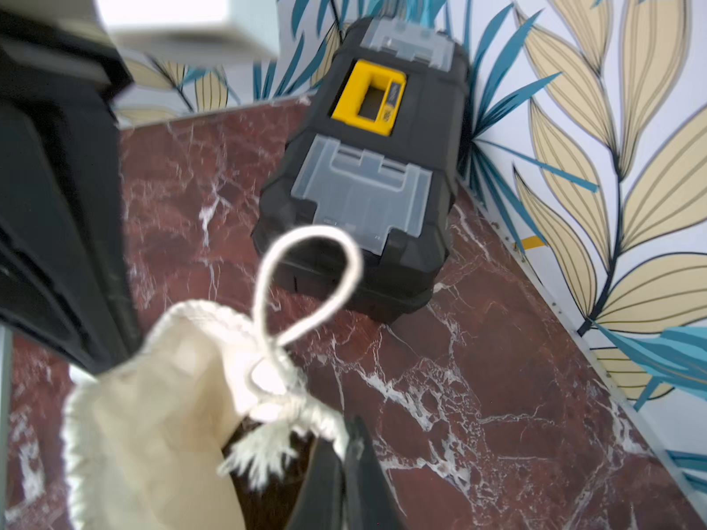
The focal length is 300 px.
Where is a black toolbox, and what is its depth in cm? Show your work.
Position in the image: (374, 183)
Opposite edges: (303, 121), (453, 202)
Size in pixels = sqrt((453 - 303)^2 + (202 - 121)^2) = 170 px
True size: about 18.5 cm
Depth = focal length * true size / size in pixels = 300 * 18.5 / 170 = 32.6 cm
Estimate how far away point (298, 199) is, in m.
0.283
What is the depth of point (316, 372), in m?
0.388
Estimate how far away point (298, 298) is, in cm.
43.0
